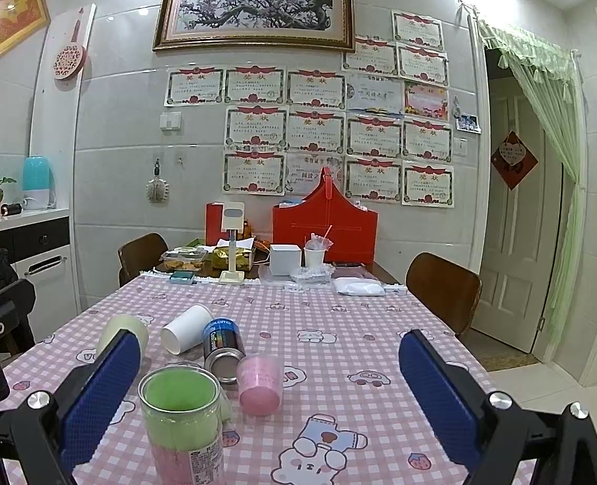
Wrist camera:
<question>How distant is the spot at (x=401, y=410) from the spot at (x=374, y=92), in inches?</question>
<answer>roughly 53.3 in</answer>
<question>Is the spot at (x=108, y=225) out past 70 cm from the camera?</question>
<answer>yes</answer>
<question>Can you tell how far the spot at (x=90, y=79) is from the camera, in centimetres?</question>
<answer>Depth: 128.9 cm.</answer>
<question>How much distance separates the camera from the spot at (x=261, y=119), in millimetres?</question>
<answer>It's about 1377 mm away.</answer>
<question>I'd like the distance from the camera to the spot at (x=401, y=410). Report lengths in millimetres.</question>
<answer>Looks like 406 mm.</answer>
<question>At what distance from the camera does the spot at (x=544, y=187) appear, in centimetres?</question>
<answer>The camera is 171.3 cm from the spot at (x=544, y=187).</answer>
